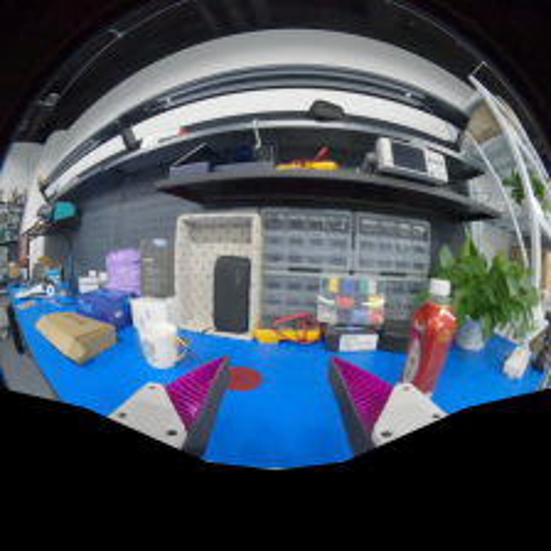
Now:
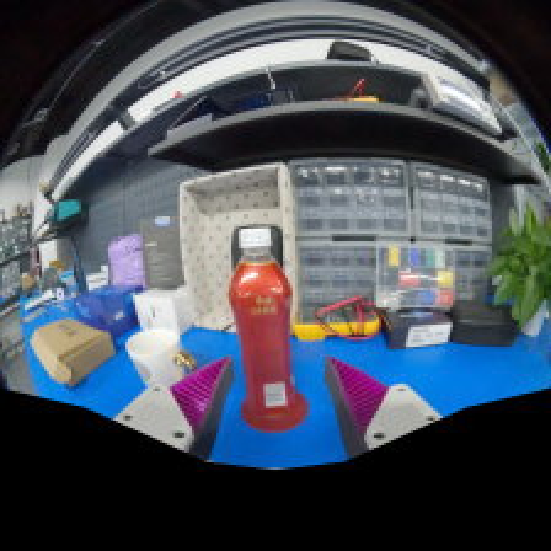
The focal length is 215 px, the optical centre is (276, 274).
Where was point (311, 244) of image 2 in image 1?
[272, 273]
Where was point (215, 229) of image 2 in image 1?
[201, 255]
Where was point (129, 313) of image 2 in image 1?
[125, 314]
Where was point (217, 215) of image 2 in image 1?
[203, 244]
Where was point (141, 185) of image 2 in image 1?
[136, 204]
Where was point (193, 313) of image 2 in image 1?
[179, 318]
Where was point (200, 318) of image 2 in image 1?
[184, 322]
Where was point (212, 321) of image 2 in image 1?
[193, 325]
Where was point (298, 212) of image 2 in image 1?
[265, 248]
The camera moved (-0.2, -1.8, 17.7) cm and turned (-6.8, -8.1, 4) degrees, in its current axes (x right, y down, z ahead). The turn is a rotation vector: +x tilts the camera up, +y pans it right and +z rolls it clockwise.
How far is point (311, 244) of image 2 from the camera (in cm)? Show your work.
Same point in image 1: (272, 273)
Lens distortion: small
Corrected for the turn = (272, 273) rotated by (6.8, 8.1, -4) degrees = (302, 246)
Parallax in x = 302 − 311 = -9 px, too small to triangulate
Estimated depth ≈ 51.2 cm
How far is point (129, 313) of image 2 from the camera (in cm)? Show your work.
Same point in image 1: (125, 314)
Lens distortion: too large to triangulate
Estimated depth ≈ 49.8 cm
